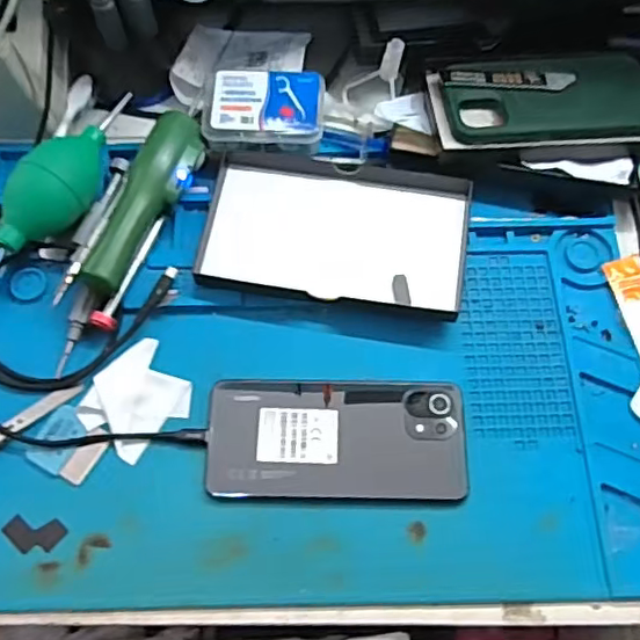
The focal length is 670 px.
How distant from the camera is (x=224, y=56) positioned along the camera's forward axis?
1.706 ft

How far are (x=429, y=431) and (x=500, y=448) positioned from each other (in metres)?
0.046

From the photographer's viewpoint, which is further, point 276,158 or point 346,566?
point 276,158

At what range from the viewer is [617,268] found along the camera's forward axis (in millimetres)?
468

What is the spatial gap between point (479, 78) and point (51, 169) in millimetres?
308

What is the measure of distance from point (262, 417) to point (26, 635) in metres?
0.221

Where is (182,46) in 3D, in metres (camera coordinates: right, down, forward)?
(-0.106, -0.210, 0.520)

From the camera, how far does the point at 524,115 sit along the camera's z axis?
19.00 inches

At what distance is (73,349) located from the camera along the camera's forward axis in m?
0.436

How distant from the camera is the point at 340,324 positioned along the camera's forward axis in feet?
1.488

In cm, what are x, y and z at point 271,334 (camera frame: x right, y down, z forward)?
(-3.3, 1.0, 45.1)

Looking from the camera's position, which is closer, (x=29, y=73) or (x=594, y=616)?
(x=594, y=616)

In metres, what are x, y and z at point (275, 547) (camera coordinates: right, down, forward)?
(-0.027, 0.134, 0.396)

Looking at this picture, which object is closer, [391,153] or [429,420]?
[429,420]

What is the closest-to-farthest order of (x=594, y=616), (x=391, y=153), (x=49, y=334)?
1. (x=594, y=616)
2. (x=49, y=334)
3. (x=391, y=153)

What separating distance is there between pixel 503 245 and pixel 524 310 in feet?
0.166

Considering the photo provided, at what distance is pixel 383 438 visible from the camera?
415 millimetres

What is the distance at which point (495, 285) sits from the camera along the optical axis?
0.468 m

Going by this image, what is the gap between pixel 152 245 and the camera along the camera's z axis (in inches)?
18.43

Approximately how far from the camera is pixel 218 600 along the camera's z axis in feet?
1.272

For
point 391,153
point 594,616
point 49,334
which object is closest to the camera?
point 594,616

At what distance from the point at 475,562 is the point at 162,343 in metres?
0.237

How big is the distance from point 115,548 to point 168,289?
16.6cm
